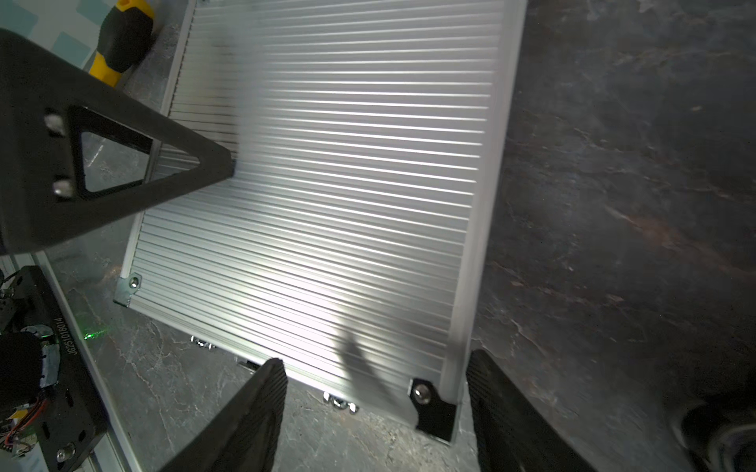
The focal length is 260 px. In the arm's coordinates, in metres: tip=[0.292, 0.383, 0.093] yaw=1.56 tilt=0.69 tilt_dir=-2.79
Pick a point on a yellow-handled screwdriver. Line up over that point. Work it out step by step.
Yellow-handled screwdriver: pixel (127, 25)
Where the gripper would land: (383, 367)
Error right in the picture ~ -0.265 m
Error up in the picture ~ 0.257 m
Picture right, in the arm's axes = (cos(yaw), sin(yaw)) = (cos(1.56), sin(1.56)) = (0.011, 1.000)
Picture up, in the arm's axes = (-sin(yaw), cos(yaw)) = (-1.000, 0.011)
Move = error right * picture right + error up * picture up = -0.265 * (0.011, 1.000) + 0.257 * (-1.000, 0.011) = (-0.260, -0.262) m
Goal = tip + move = (0.292, 0.383) + (-0.260, -0.262) = (0.032, 0.121) m
Length of the move = sqrt((-0.260)**2 + (-0.262)**2) = 0.369 m
Lined up already (within 0.02 m)? 0.369 >= 0.02, so no
